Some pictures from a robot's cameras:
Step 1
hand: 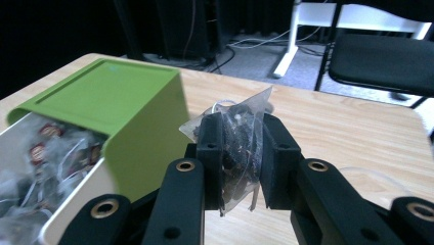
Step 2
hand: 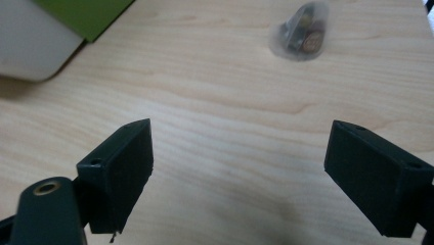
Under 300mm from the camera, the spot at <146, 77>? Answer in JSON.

{"value": true}

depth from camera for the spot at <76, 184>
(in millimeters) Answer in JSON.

{"value_mm": 62}

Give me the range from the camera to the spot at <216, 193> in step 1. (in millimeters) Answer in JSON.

{"value_mm": 80}

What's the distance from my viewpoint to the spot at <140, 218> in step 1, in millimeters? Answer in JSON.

{"value_mm": 64}

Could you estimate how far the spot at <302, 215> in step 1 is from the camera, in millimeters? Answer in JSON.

{"value_mm": 73}

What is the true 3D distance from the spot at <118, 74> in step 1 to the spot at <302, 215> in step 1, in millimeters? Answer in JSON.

{"value_mm": 279}

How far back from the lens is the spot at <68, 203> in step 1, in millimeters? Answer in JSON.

{"value_mm": 165}

